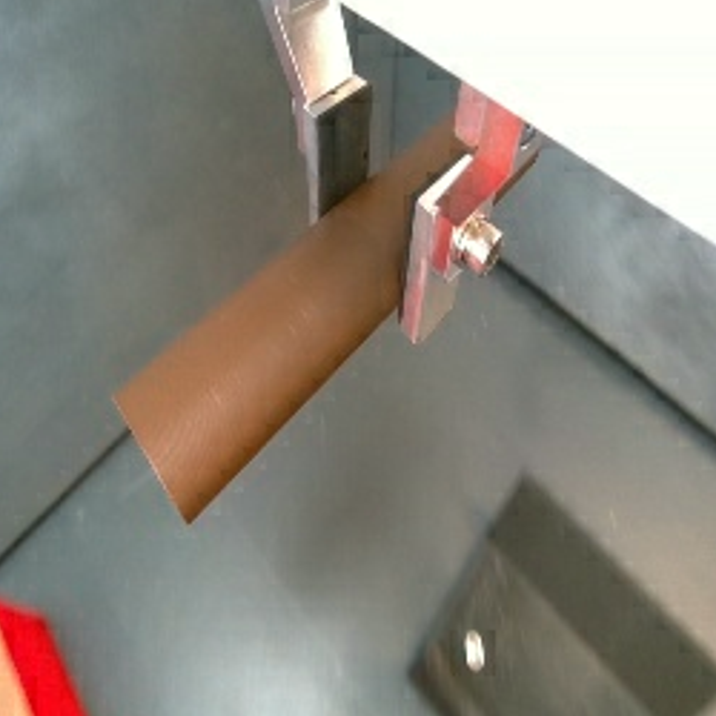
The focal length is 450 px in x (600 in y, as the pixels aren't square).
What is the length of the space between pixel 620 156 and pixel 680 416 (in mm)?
317

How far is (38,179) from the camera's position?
261 mm

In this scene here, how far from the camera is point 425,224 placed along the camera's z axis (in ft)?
0.371

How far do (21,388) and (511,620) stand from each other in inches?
12.11

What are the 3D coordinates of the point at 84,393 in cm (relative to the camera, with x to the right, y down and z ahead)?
(-17.6, 1.7, 28.4)

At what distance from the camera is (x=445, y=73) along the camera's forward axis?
0.378 m

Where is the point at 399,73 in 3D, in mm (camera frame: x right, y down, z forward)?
(37, -189, 396)

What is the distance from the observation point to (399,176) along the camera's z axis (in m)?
0.147

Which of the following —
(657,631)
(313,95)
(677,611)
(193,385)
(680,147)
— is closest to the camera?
(680,147)

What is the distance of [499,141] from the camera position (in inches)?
4.14

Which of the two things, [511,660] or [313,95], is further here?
[511,660]

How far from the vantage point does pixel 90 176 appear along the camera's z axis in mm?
275

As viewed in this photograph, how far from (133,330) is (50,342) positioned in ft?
0.156

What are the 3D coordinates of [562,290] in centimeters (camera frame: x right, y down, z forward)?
(15.5, -3.8, 34.2)

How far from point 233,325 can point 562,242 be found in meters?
0.298

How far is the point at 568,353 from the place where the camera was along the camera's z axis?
338 millimetres

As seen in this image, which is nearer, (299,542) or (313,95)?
(313,95)

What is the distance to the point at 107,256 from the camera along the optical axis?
0.284 meters

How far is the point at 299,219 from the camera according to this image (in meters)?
0.358

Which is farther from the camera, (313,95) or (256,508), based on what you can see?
(256,508)

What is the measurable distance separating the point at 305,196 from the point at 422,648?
0.846ft

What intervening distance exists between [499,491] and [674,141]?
25.3 centimetres

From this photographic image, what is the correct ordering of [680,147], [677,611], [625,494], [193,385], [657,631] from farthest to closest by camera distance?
[625,494] → [677,611] → [657,631] → [193,385] → [680,147]
